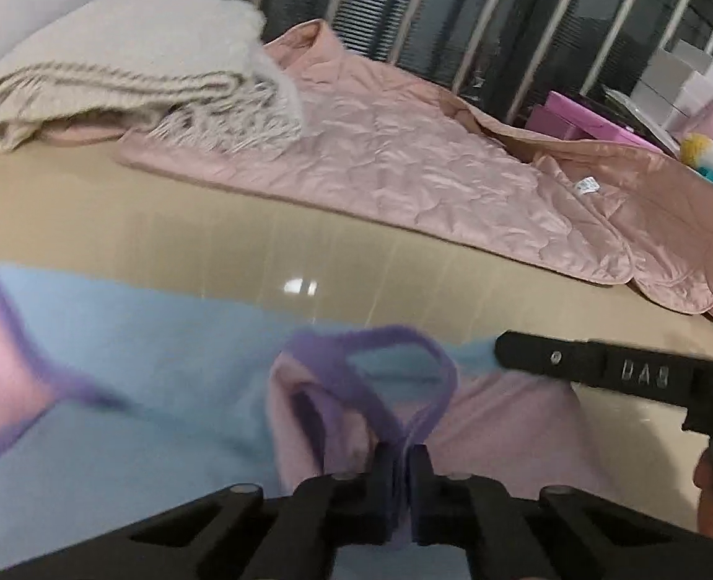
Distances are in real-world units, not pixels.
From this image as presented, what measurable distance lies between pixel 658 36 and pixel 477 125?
528 millimetres

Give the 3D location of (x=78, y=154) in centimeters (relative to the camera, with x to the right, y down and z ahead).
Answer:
(-24.3, -12.4, 34.1)

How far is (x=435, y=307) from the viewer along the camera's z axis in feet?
0.949

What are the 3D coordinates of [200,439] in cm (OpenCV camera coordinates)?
(-6.2, 5.6, 16.7)

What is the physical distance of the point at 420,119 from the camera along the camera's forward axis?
0.697m

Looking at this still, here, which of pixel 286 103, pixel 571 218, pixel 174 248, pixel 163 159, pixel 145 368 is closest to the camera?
pixel 145 368

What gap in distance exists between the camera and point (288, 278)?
0.271 metres

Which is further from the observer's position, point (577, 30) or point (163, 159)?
point (577, 30)

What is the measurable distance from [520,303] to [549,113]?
637 mm

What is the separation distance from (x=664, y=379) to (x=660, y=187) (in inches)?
21.71

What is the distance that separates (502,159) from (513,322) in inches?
16.52

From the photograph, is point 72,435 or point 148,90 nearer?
point 72,435

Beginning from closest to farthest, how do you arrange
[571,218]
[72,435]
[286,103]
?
[72,435], [286,103], [571,218]

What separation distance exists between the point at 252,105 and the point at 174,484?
0.345m

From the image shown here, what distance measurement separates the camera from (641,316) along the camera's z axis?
38.6 centimetres

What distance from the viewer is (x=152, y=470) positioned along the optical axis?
0.151 m

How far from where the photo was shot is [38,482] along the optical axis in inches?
5.08

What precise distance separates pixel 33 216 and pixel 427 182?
351 mm

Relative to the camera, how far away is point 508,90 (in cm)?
85.5

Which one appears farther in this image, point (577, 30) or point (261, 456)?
point (577, 30)

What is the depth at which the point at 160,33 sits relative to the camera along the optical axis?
0.380 m

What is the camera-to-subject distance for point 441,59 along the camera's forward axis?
856 mm

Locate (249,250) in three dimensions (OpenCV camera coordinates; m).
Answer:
(-0.067, -0.025, 0.284)
